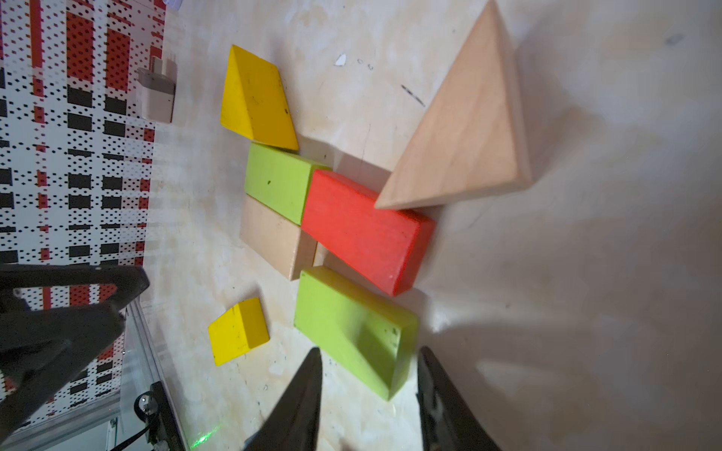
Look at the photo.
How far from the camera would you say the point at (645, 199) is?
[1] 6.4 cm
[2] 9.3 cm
[1]
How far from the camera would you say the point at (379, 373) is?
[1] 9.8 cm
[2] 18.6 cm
[1]
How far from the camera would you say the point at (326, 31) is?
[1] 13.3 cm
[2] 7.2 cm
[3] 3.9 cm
[1]
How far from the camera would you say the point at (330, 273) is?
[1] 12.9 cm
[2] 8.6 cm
[1]
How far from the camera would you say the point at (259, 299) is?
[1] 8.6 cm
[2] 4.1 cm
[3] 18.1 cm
[3]
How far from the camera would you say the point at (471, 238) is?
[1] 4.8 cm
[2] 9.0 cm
[2]
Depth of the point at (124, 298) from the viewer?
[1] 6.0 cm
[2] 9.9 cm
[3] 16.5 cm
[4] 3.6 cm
[3]
